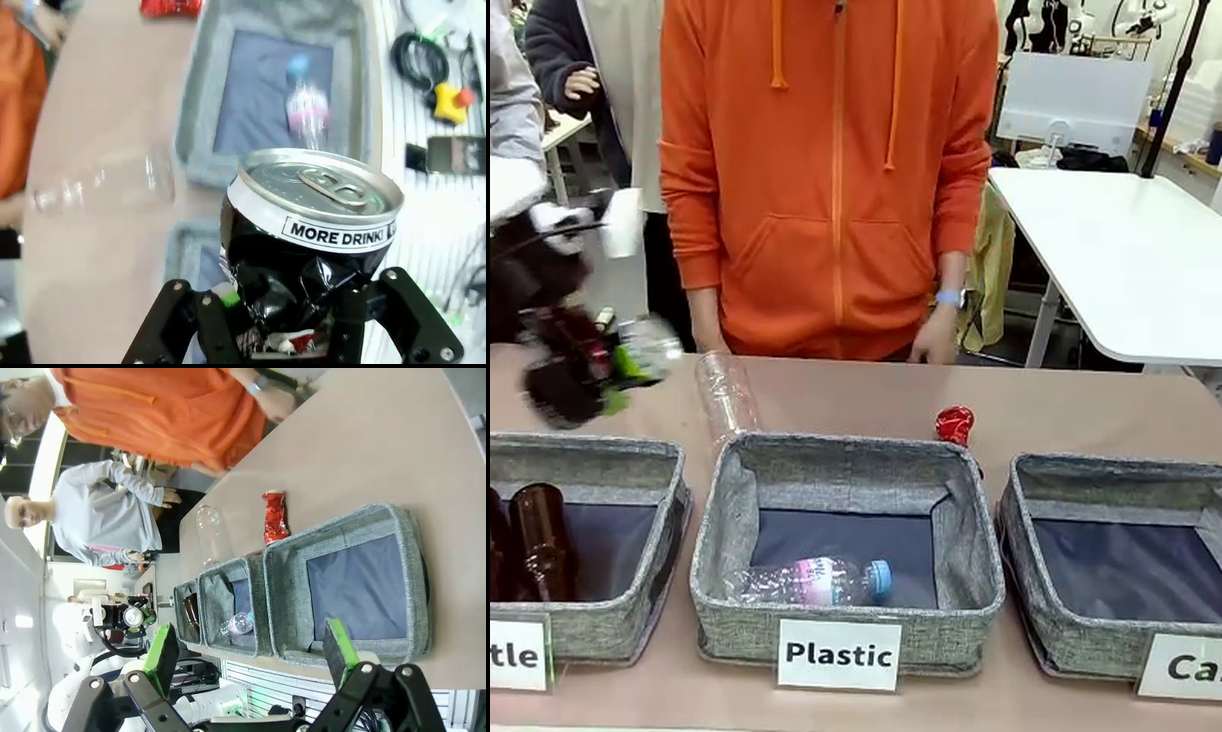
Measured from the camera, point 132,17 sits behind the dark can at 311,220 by 32.4 cm.
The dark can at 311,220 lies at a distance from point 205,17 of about 33.0 cm.
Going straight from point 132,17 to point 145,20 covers 3.1 cm.
